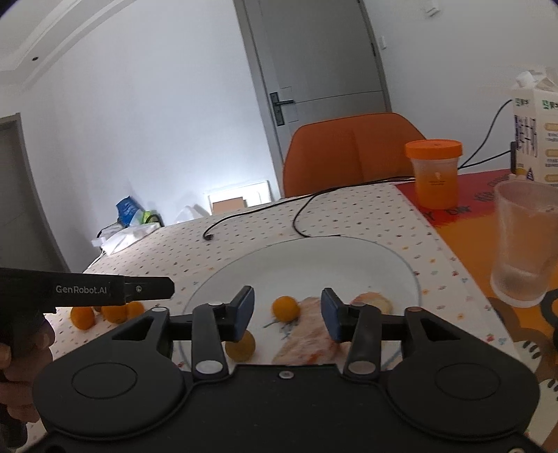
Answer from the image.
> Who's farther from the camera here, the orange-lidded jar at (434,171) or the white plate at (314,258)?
the orange-lidded jar
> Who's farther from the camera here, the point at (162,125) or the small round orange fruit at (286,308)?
the point at (162,125)
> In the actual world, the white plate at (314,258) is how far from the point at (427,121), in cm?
122.5 centimetres
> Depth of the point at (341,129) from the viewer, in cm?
76.2 centimetres
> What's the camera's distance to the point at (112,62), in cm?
141.1 centimetres
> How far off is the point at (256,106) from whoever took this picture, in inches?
63.2 inches
